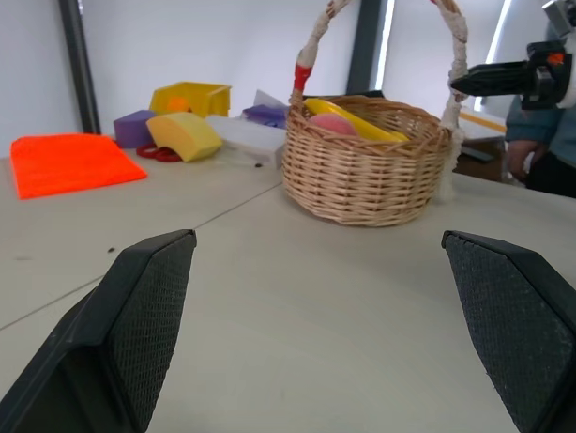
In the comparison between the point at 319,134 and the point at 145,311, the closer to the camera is the point at 145,311.
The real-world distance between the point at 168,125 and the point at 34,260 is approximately 32.2 cm.
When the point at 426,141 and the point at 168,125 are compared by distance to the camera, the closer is the point at 426,141.
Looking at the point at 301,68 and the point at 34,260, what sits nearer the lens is the point at 34,260.
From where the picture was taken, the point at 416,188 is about 42.3 cm away.
